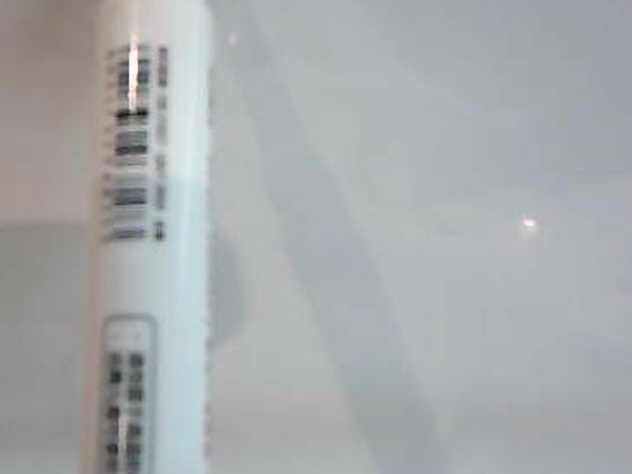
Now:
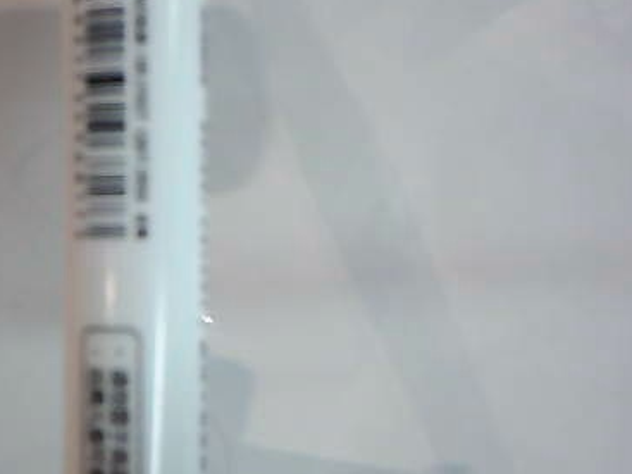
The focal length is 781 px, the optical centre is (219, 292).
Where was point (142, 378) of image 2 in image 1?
moved
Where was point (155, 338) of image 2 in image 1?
moved
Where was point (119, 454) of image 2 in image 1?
moved
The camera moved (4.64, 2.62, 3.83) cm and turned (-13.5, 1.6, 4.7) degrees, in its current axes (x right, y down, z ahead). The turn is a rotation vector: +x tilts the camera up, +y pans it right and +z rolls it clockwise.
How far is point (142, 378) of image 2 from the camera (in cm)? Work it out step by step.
In image 1: it moved, so can't triangulate
Depth: about 8.1 cm
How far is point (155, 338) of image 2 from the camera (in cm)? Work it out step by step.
In image 1: it moved, so can't triangulate
Depth: about 8.3 cm
